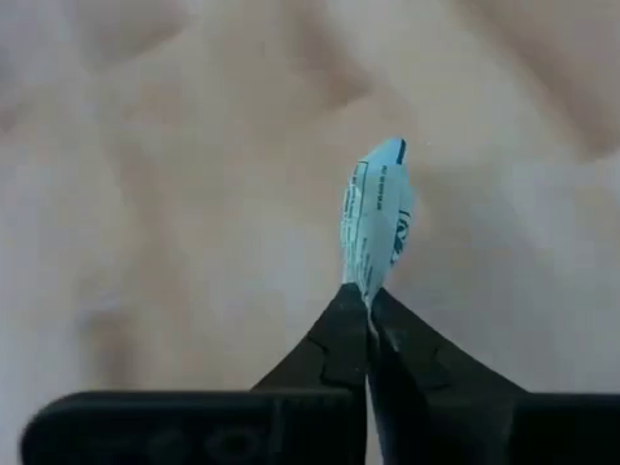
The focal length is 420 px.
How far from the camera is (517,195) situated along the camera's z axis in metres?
0.123

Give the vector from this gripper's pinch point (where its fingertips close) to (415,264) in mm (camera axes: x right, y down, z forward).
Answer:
(16, -11, 15)

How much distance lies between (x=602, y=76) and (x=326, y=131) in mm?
91

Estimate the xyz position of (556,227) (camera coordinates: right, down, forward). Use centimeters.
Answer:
(7.2, -0.1, 11.8)

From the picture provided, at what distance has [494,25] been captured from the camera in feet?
0.470

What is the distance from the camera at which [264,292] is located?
13.2 cm

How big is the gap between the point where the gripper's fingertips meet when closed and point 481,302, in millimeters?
34

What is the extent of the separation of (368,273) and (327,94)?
7.7 cm

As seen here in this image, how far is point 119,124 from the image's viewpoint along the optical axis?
0.542 feet

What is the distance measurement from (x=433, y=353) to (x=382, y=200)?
4.4 cm

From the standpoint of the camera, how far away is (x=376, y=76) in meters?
0.147

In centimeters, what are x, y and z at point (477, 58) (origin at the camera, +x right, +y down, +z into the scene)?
(5.7, -6.0, 14.1)

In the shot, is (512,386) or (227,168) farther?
(227,168)

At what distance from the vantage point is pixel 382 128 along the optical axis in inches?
5.52

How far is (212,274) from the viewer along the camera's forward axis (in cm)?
13.7

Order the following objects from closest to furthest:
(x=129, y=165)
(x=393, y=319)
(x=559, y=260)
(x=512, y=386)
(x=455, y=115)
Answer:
(x=512, y=386) < (x=393, y=319) < (x=559, y=260) < (x=455, y=115) < (x=129, y=165)

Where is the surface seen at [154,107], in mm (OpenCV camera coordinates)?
(-60, -48, 164)

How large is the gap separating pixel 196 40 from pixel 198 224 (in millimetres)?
79

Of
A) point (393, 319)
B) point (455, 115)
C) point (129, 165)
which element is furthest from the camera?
point (129, 165)

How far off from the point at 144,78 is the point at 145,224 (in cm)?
6.3

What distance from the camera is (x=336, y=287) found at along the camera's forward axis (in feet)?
0.417

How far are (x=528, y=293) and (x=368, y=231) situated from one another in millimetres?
52

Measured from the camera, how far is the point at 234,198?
0.144 metres

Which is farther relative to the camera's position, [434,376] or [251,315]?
[251,315]

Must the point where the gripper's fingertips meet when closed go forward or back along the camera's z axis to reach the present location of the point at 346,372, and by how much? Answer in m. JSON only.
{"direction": "back", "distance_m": 0.045}

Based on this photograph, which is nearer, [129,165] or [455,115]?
[455,115]

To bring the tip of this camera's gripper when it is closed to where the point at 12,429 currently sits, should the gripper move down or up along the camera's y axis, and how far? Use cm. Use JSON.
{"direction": "down", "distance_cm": 4.3}
